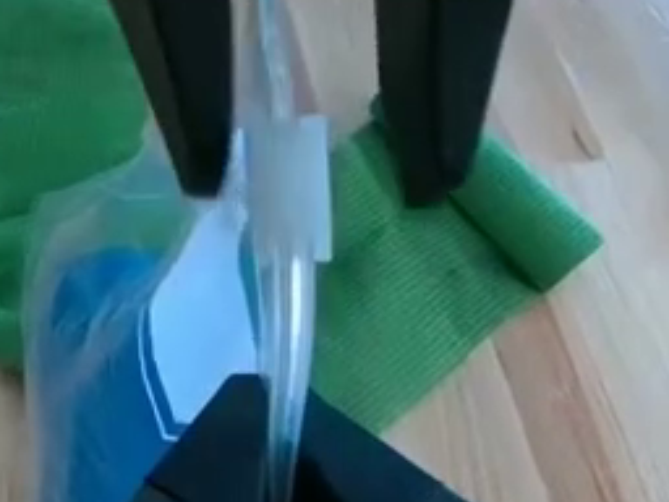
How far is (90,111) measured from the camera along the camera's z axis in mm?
303

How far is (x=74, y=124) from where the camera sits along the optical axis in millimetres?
296

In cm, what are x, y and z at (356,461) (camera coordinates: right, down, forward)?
(0.2, 2.0, 8.1)

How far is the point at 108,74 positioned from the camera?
32.5 centimetres

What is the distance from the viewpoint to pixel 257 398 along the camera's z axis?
9.7 centimetres

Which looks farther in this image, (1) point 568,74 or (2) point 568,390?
(1) point 568,74

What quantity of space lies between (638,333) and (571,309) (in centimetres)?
2.8

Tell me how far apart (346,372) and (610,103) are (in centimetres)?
20.7

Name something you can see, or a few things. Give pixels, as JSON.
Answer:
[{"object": "clear zip bag", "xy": [126, 328]}]

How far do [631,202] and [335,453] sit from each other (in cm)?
33.0

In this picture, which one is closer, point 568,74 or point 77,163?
point 77,163

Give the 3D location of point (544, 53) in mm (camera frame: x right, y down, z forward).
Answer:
(97, -93, 423)

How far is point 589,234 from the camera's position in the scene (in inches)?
13.10

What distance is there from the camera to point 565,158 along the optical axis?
0.388 m

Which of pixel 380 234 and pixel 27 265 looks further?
pixel 380 234

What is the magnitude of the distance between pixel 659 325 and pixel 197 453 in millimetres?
306

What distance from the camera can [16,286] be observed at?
25.9 centimetres

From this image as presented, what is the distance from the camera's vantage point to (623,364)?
0.336 meters
